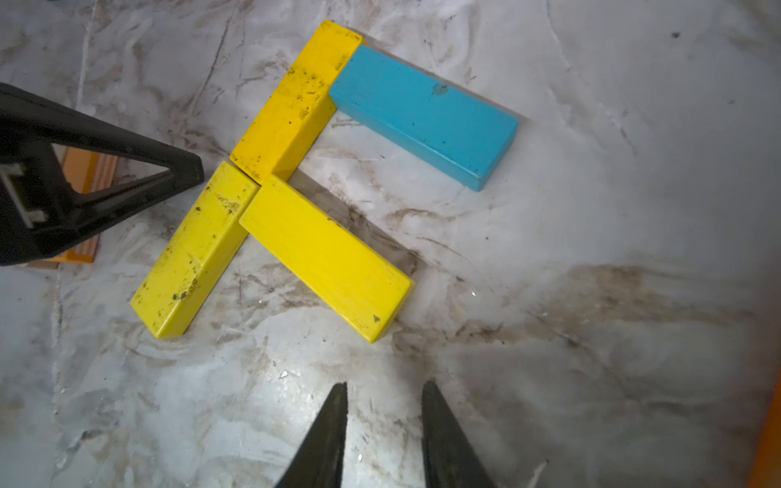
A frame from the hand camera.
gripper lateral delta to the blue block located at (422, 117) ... Right: 1.6 cm
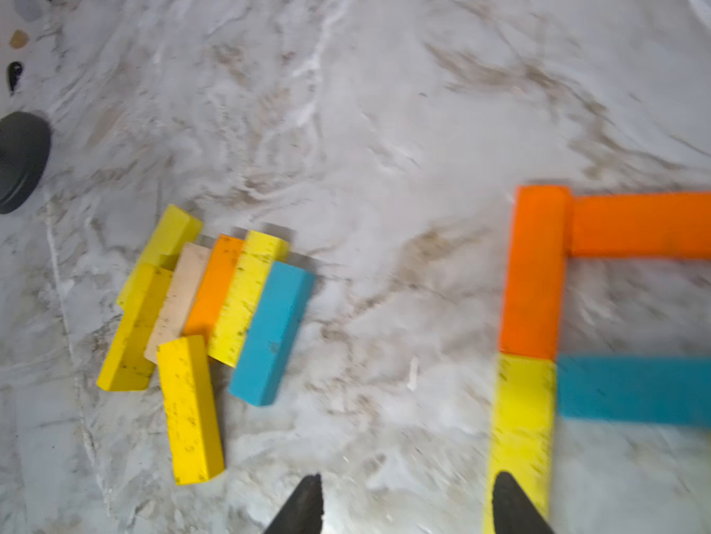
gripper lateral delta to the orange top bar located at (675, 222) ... Right: 13.0 cm
